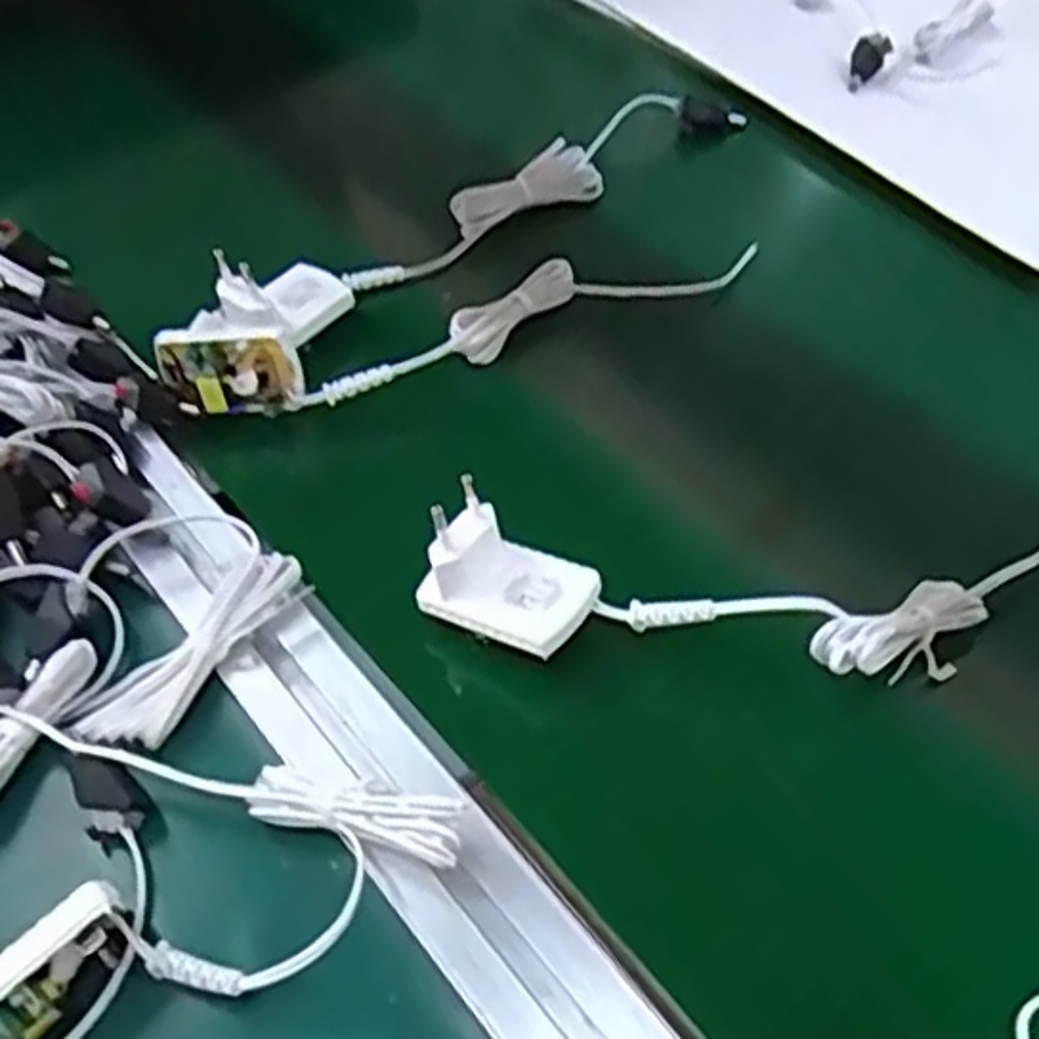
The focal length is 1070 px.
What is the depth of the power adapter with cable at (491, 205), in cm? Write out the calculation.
Opposite edges: (191, 323), (745, 118)
Physical span ≈ 30.0 cm
Span in the image = √((745 - 191)² + (323 - 118)²) = 591 px
Distance = focal length × physical span / span in the image = 1070 × 30.0 / 591 = 54.3 cm
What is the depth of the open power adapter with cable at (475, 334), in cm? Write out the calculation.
Opposite edges: (159, 380), (742, 273)
Physical span ≈ 27.0 cm
Span in the image = √((742 - 159)² + (380 - 273)²) = 593 px
Distance = focal length × physical span / span in the image = 1070 × 27.0 / 593 = 48.7 cm
